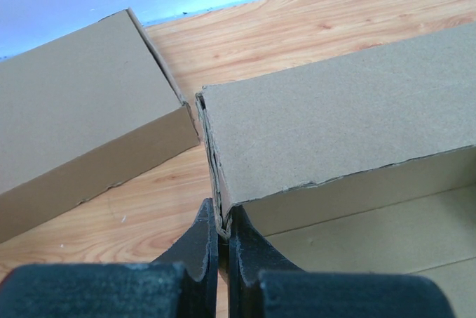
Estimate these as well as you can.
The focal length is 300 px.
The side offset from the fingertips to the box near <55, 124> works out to 16 centimetres to the left.
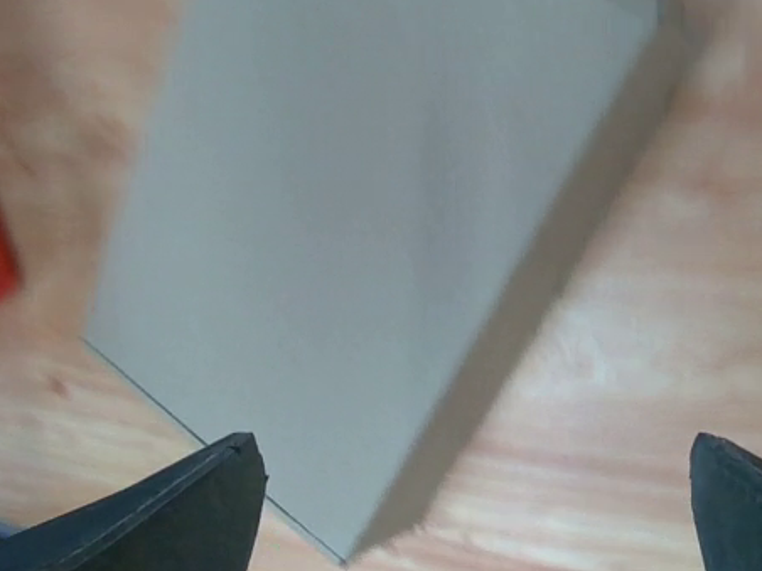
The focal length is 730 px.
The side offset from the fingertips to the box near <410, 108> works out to 2 centimetres to the left.
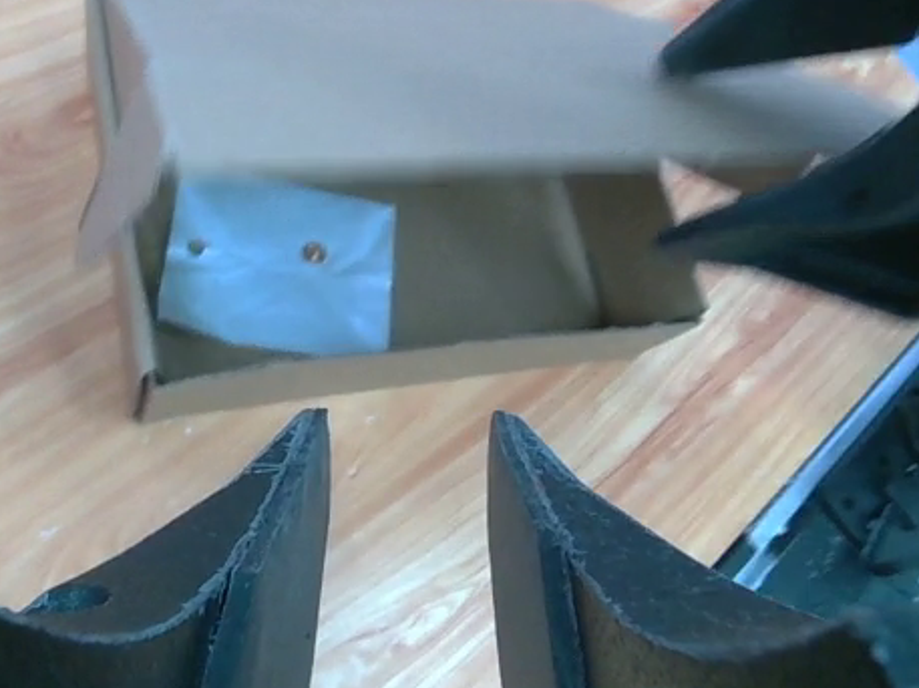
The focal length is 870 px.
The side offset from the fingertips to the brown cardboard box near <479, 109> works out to 2 centimetres to the right.
